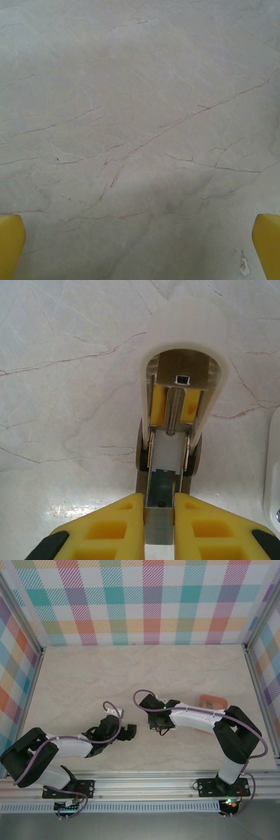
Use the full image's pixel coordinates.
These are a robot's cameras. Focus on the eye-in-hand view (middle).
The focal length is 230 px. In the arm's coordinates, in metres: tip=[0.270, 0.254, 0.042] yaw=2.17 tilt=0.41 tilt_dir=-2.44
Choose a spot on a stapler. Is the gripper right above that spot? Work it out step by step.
Stapler: at (183, 315)
Spot straight below the gripper: (157, 507)
Error right in the picture ~ 0.008 m
Error up in the picture ~ 0.060 m
Picture right, in the arm's axes = (cos(yaw), sin(yaw)) = (cos(2.17), sin(2.17)) = (-0.564, 0.826)
Picture up, in the arm's axes = (-sin(yaw), cos(yaw)) = (-0.826, -0.564)
Move = error right * picture right + error up * picture up = 0.008 * (-0.564, 0.826) + 0.060 * (-0.826, -0.564) = (-0.054, -0.027) m
Goal = tip + move = (0.270, 0.254) + (-0.054, -0.027) = (0.216, 0.227) m
Length of the move = sqrt((-0.054)**2 + (-0.027)**2) = 0.060 m
Lined up (within 0.02 m)? 0.060 >= 0.02, so no
